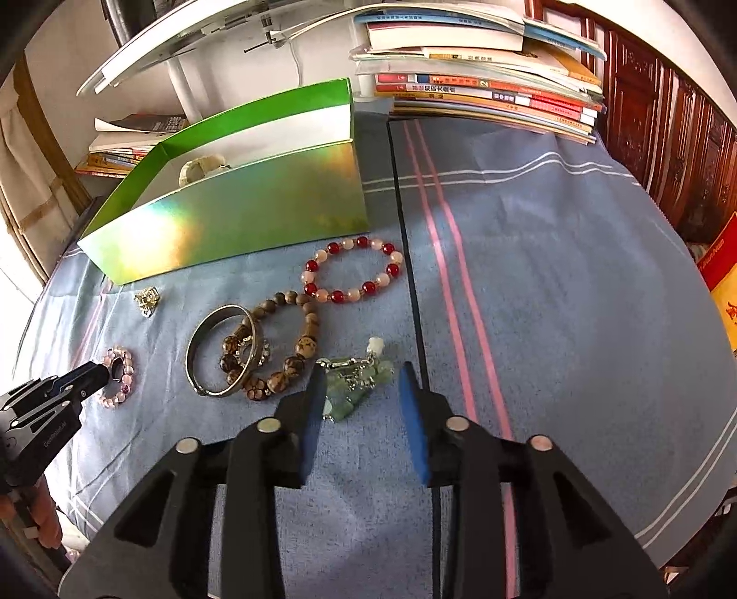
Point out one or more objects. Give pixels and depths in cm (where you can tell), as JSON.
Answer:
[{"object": "brown wooden bead bracelet", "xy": [285, 350]}, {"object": "green jade pendant", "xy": [355, 389], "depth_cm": 13.6}, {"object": "white lamp post", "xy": [182, 78]}, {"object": "red-and-pink bead bracelet", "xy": [353, 269]}, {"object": "silver bangle", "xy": [221, 350]}]

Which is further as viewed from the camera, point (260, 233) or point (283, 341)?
point (260, 233)

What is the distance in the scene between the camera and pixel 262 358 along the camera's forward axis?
152 millimetres

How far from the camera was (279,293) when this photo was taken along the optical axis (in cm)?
17.7

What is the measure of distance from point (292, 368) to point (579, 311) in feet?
0.58

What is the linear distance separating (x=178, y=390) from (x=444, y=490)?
167mm

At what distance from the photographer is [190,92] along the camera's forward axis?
36.5 centimetres

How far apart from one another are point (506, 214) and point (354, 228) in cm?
11.5

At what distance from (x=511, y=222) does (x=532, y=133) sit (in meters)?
0.19

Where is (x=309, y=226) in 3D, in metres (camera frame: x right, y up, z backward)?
(-0.038, 0.051, -0.191)

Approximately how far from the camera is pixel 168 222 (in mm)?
169

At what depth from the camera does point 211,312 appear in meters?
0.18

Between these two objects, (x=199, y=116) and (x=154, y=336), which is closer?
(x=154, y=336)

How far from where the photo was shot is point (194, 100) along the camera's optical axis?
0.38m

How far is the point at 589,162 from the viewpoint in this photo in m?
0.23

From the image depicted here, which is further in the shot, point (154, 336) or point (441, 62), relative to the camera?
point (441, 62)

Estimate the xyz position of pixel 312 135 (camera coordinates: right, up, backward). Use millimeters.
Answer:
(-65, 204, -307)

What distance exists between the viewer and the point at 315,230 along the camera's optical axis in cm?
19.4
